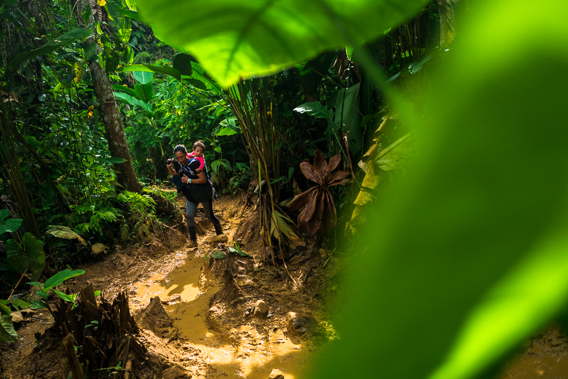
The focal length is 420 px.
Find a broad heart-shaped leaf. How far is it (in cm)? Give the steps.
Position in the image: (26, 255)
Edges: (12, 239), (41, 273)
Size in pixels = √((41 - 12)² + (273 - 239)²) = 45 px
Actual size ≈ 50.4 cm
Depth = focal length × actual size / size in pixels = 420 × 50.4 / 45 = 470.4 cm
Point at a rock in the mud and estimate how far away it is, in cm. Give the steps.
Position in the image: (156, 318)
Edges: (150, 299), (165, 336)
Size in pixels = √((165 - 150)² + (336 - 299)²) = 40 px
Actual size ≈ 39.9 cm
Depth = focal length × actual size / size in pixels = 420 × 39.9 / 40 = 418.9 cm
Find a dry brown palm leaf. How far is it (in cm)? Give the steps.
Position in the image: (319, 194)
Edges: (310, 235), (334, 155)
Size in pixels = √((334 - 310)² + (235 - 155)²) = 84 px
Actual size ≈ 92.2 cm
Depth = focal length × actual size / size in pixels = 420 × 92.2 / 84 = 461.0 cm
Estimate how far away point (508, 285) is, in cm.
96.3
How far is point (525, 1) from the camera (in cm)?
95.9
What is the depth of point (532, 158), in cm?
95.4
